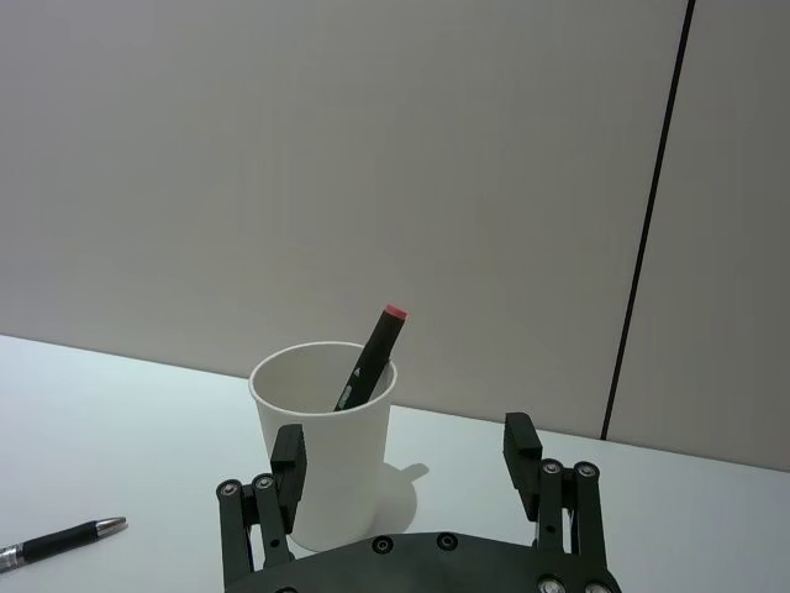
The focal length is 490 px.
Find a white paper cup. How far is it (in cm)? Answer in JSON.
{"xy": [298, 383], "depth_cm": 32.3}
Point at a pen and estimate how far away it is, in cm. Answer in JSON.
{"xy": [45, 546], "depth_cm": 29.7}
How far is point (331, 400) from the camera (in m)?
0.33
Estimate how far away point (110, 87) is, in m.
0.42
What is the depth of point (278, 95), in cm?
38.7
